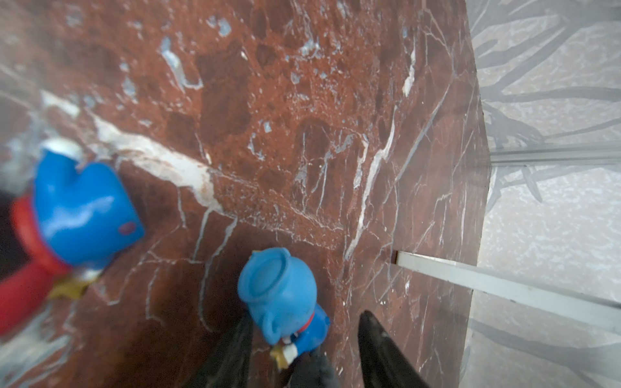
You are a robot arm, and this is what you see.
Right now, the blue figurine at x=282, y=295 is 2.3 cm from the gripper tips.
